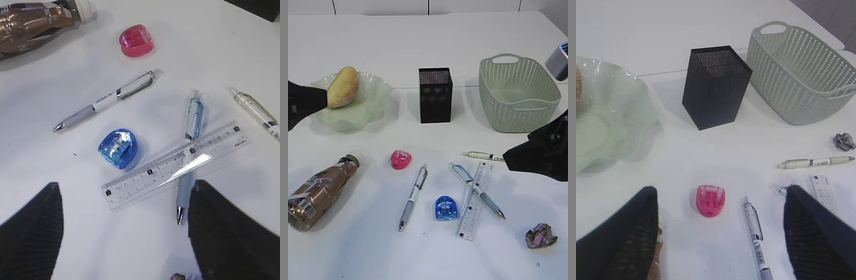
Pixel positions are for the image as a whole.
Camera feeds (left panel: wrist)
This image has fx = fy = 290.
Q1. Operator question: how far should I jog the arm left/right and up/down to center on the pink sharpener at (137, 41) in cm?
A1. right by 2.3, then up by 2.4

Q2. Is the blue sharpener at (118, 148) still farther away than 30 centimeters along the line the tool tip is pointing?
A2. no

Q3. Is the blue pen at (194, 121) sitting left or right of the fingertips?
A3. right

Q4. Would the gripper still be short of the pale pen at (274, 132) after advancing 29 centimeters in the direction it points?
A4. no

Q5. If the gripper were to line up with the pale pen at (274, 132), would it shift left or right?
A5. right

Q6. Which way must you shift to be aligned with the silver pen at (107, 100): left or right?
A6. left

